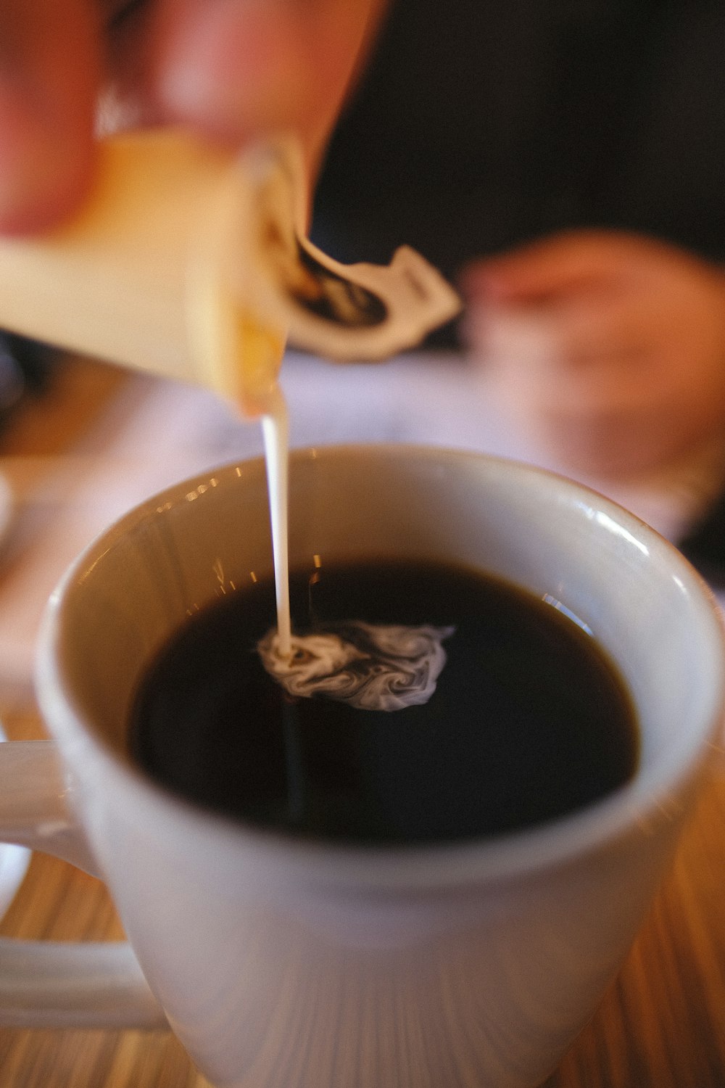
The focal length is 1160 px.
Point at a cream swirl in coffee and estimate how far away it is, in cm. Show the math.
Pixel: (361, 664)
Edge pixels: (263, 664), (444, 664)
Size in the image = 444 - 263 = 181 px
Actual size: about 2.8 cm
Distance = focal length * actual size / size in the image = 1160 * 2.8 / 181 = 17.9 cm
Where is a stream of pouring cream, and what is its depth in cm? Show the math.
Pixel: (278, 506)
Edge pixels: (274, 384), (285, 656)
Size in the image = sqrt((285 - 274)^2 + (656 - 384)^2) = 272 px
Actual size: about 3.9 cm
Distance = focal length * actual size / size in the image = 1160 * 3.9 / 272 = 16.6 cm
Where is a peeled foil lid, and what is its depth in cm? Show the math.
Pixel: (330, 284)
Edge pixels: (243, 165), (413, 345)
Size in the image = sqrt((413 - 243)^2 + (345 - 165)^2) = 248 px
Actual size: about 3.2 cm
Distance = focal length * actual size / size in the image = 1160 * 3.2 / 248 = 15.0 cm
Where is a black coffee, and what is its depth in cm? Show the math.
Pixel: (396, 763)
Edge pixels: (135, 715), (631, 715)
Size in the image = 631 - 135 = 496 px
Actual size: about 7.1 cm
Distance = focal length * actual size / size in the image = 1160 * 7.1 / 496 = 16.6 cm
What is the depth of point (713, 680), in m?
0.133
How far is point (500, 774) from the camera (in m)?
0.159
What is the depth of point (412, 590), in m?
0.189
